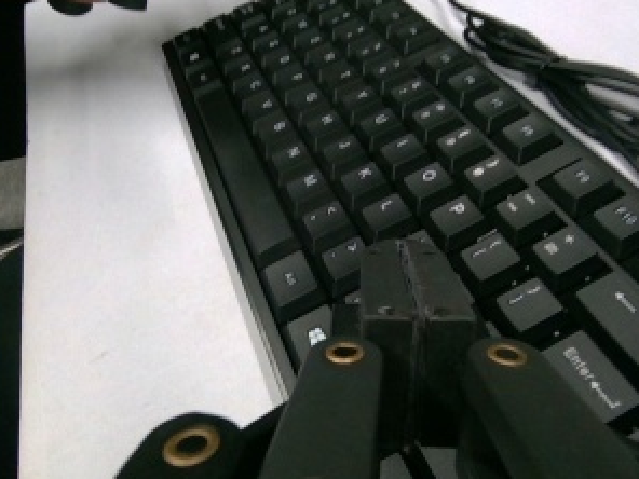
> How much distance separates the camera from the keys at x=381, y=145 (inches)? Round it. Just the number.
7
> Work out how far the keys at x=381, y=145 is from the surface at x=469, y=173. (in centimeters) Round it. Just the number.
4
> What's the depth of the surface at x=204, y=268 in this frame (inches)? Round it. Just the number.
8
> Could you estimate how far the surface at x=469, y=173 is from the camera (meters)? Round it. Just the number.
0.16
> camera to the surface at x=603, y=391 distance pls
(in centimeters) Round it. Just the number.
11
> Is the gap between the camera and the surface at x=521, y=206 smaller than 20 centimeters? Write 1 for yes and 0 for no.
1
